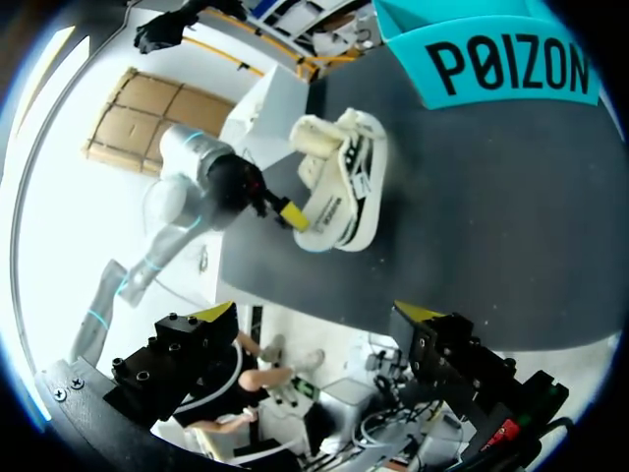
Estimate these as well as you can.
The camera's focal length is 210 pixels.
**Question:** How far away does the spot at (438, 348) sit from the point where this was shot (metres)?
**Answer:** 0.059

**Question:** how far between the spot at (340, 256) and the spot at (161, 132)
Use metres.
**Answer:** 1.555

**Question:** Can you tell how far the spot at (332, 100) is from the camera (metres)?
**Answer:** 0.470

